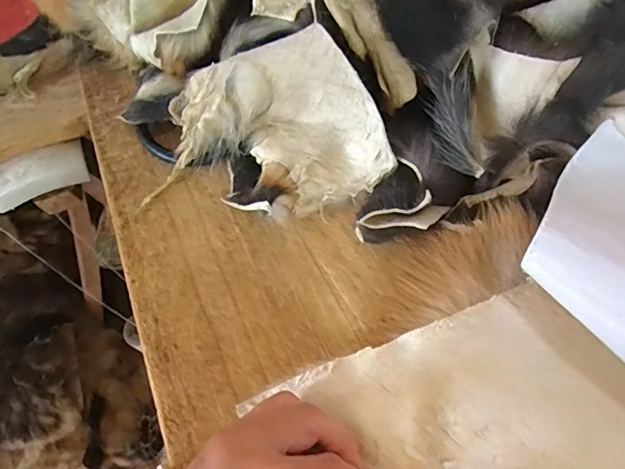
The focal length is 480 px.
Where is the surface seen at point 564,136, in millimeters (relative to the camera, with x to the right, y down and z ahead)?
(168, -65, 320)

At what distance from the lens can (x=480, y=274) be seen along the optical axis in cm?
30.4

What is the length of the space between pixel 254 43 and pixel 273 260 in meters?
0.162

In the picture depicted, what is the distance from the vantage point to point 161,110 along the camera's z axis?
1.236 feet

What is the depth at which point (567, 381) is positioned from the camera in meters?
0.272

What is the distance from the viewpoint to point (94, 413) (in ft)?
3.755

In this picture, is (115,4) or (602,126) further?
(115,4)

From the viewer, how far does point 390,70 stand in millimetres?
352

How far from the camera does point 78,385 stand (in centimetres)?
110.6

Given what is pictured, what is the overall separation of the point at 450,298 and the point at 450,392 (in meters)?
0.056

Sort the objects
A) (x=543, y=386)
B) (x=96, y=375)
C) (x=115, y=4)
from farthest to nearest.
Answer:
1. (x=96, y=375)
2. (x=115, y=4)
3. (x=543, y=386)

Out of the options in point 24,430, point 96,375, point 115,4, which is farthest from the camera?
point 96,375

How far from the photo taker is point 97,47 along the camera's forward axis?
42.6 cm

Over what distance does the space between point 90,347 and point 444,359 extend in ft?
3.620

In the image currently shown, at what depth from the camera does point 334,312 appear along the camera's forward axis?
0.314 meters

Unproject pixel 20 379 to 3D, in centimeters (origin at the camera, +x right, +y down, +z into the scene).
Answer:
(-62.2, 30.9, 102.5)

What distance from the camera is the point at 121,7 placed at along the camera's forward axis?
39.2 centimetres

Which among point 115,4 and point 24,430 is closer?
point 115,4

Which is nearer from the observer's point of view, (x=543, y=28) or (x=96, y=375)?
(x=543, y=28)

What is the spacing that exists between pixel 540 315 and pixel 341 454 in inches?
5.73

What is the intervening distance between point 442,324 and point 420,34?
199mm

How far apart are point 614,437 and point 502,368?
0.063 meters

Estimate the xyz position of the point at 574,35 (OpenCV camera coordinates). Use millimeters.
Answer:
(177, -134, 325)
